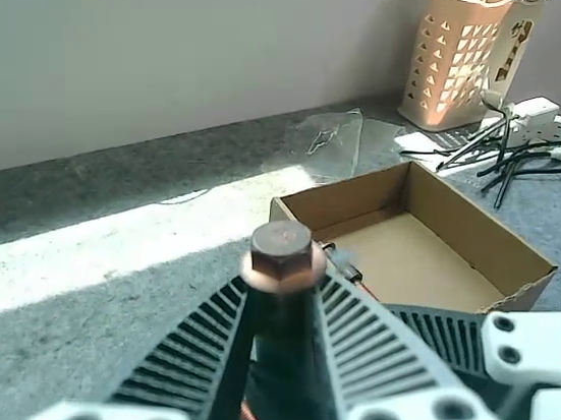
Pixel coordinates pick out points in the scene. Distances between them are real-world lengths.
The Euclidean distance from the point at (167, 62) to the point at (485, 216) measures 33.7 cm.
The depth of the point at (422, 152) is 53.0 cm.
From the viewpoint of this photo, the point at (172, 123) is 51.4 cm away.
